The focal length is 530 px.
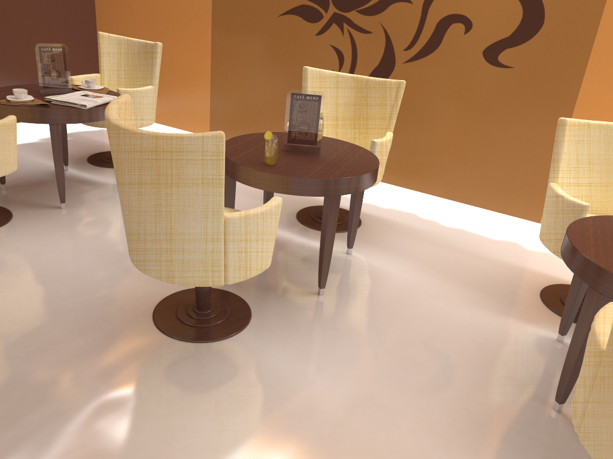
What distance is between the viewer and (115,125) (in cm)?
197

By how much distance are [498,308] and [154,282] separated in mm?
1882

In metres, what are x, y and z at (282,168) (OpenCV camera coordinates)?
(-0.12, -0.30, 2.64)

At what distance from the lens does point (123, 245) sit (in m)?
3.19

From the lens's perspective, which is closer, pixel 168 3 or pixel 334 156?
pixel 334 156

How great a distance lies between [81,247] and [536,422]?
254cm

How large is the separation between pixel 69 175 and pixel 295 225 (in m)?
1.90

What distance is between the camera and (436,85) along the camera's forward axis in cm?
396

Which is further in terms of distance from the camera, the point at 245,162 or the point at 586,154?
the point at 586,154

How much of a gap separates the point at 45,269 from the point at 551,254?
10.5 ft

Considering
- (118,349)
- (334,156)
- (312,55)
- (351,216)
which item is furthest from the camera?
(312,55)

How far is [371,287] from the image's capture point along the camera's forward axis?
3.01 meters

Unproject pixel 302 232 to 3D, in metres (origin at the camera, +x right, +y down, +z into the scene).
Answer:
(-0.03, 0.02, 3.60)

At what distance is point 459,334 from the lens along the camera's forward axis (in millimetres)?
2656

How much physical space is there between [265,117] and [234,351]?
290 centimetres

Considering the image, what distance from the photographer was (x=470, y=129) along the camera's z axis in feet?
12.9

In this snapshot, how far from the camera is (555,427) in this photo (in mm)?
2122

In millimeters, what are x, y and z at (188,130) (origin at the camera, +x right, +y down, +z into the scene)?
(-1180, -994, 5324)

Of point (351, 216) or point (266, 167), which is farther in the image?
point (351, 216)

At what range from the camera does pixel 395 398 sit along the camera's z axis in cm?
219

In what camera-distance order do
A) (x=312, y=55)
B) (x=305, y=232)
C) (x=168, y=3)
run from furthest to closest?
(x=168, y=3)
(x=312, y=55)
(x=305, y=232)

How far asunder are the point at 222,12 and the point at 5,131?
2.37 metres

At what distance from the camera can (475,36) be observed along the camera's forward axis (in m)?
3.72
